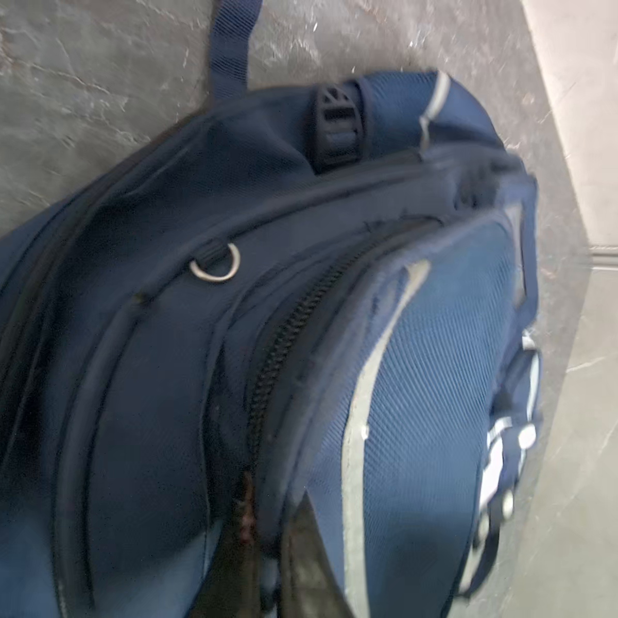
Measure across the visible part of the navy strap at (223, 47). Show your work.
True size: about 2.1 cm
Endpoints: (210, 45), (248, 51)
Size in the image = sqrt((248 - 210)^2 + (51 - 45)^2) = 38 px
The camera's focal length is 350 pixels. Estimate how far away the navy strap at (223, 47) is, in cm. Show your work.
Depth = focal length * true size / size in the image = 350 * 2.1 / 38 = 19.3 cm
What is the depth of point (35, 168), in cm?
14.2
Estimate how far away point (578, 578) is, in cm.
61.0
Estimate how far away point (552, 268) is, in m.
0.553
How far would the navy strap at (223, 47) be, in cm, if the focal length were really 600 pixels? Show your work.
Depth = focal length * true size / size in the image = 600 * 2.1 / 38 = 33.2 cm
